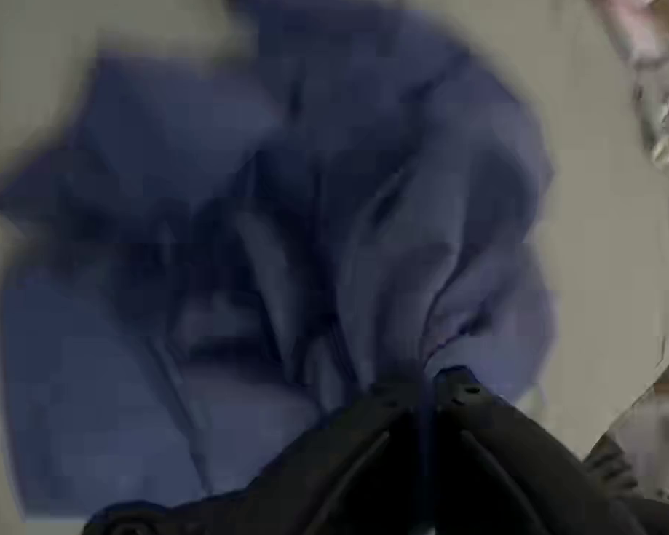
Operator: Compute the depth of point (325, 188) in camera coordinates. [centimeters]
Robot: 24.2cm
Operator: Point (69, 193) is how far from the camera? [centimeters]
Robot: 19.4cm
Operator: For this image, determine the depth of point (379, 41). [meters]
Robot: 0.269m
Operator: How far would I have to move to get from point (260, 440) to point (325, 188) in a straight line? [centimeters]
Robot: 14.7cm
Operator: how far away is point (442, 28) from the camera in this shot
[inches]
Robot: 11.9in
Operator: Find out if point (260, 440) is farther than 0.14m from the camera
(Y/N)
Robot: Y
